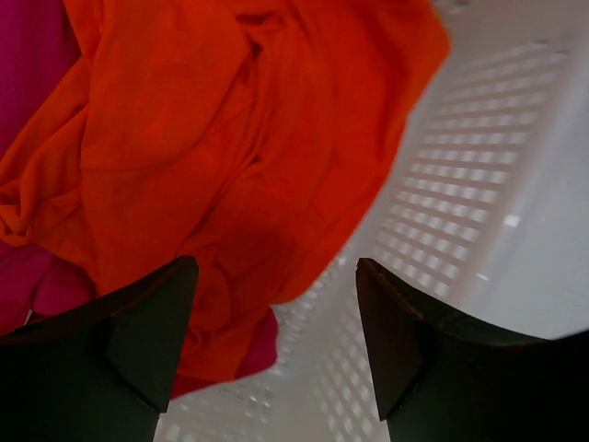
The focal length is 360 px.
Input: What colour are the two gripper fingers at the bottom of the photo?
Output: Black
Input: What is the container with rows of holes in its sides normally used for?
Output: Holding laundry or other items
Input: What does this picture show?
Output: Two dark gripper fingers reach over brightly coloured fabric lying in a pale basket with rows of holes.
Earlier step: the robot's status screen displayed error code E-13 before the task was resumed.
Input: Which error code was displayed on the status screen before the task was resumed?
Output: E-13
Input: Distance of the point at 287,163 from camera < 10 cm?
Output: nope
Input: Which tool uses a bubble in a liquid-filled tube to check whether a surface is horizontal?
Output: A spirit level
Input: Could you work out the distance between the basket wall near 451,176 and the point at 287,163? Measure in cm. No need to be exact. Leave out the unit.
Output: 10
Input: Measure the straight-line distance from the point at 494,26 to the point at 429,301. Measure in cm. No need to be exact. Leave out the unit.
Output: 21
